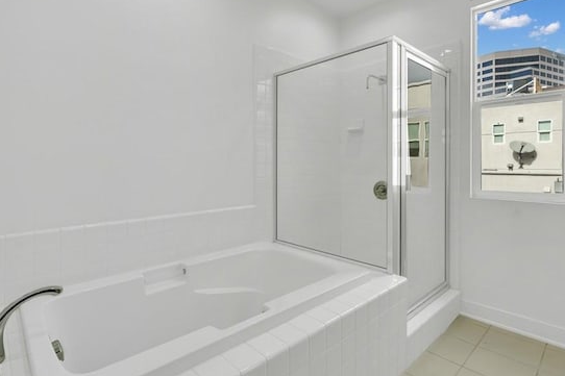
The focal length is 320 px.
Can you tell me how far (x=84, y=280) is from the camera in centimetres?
158

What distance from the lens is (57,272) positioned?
150cm

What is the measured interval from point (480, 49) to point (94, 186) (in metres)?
2.78

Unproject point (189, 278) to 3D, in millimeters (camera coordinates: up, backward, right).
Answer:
(-530, -1856, -552)

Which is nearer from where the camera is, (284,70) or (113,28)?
(113,28)

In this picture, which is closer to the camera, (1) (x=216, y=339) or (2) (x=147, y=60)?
(1) (x=216, y=339)

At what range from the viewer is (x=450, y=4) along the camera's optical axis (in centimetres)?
246

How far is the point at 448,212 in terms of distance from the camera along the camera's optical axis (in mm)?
2512

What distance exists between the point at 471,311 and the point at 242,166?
2.01 m

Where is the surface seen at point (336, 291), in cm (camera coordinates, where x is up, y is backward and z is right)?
(-50, -160, 26)

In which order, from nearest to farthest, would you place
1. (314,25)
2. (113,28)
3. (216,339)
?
(216,339) → (113,28) → (314,25)

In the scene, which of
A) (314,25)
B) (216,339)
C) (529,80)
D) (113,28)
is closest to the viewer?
(216,339)

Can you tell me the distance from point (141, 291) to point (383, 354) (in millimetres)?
1267

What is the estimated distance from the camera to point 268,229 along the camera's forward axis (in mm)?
2506

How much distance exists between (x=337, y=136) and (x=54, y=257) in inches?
80.5

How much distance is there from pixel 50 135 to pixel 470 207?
2727mm

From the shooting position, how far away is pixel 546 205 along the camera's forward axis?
2.14 metres

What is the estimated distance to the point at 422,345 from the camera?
1.99m

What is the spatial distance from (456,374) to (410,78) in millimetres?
1713

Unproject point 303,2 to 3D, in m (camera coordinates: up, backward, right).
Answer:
(1.64, -2.73, 0.18)

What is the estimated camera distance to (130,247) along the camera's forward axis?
1740 millimetres

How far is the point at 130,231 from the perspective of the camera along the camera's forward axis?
1737 millimetres

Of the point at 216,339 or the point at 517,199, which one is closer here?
the point at 216,339
